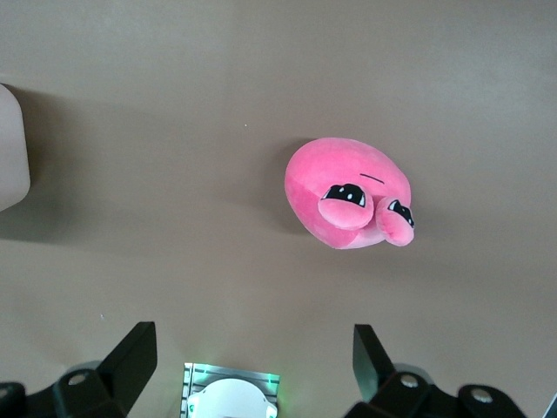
**Question:** How wide should I open the fingers to get around the toy @ (346, 191) (cm)? Number only.
**Answer:** 17.4

